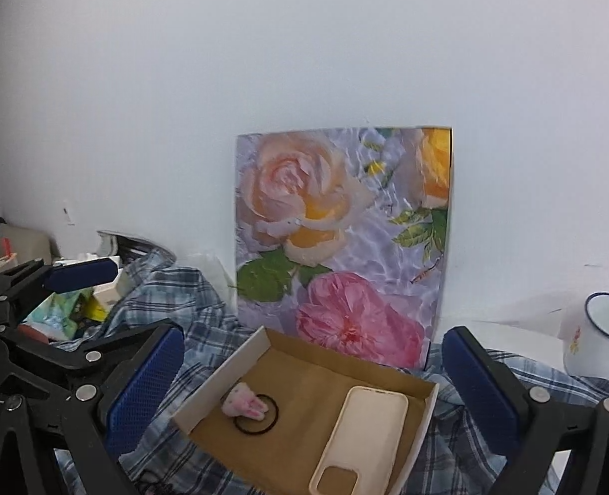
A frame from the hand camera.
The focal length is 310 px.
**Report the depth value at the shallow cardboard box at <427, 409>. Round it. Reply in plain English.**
Seen from the camera, the shallow cardboard box at <427, 409> lies at a depth of 27 centimetres.

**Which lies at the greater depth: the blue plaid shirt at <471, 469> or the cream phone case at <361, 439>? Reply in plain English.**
Of the blue plaid shirt at <471, 469> and the cream phone case at <361, 439>, the camera is farther from the cream phone case.

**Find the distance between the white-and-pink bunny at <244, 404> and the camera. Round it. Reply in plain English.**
Seen from the camera, the white-and-pink bunny at <244, 404> lies at a depth of 31 centimetres.

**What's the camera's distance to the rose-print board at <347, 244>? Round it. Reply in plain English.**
The camera depth at the rose-print board at <347, 244> is 37 centimetres.

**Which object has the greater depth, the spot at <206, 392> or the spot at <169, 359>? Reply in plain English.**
For the spot at <206, 392> versus the spot at <169, 359>, the deeper object is the spot at <206, 392>.

